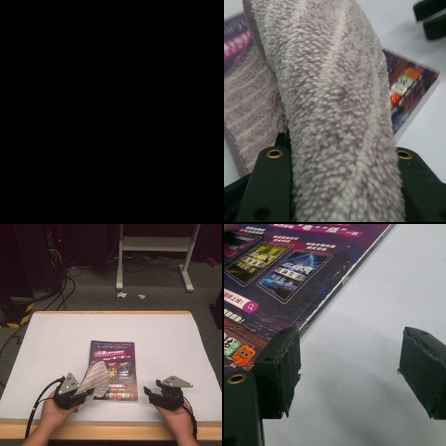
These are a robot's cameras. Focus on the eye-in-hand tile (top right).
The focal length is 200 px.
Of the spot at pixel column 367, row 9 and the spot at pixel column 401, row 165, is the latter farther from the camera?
no
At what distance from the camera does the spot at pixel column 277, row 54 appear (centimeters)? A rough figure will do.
9 centimetres
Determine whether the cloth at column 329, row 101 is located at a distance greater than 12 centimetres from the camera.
no
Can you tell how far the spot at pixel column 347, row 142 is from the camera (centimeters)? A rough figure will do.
6 centimetres
